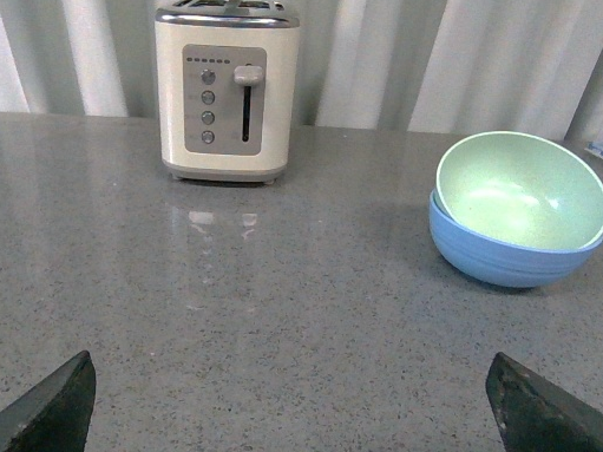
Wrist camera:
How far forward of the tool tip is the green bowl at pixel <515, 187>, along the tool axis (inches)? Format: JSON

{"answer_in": 13.6}

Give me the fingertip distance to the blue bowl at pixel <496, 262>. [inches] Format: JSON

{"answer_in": 12.7}

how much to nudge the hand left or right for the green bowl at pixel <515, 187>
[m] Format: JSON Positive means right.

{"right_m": 0.250}

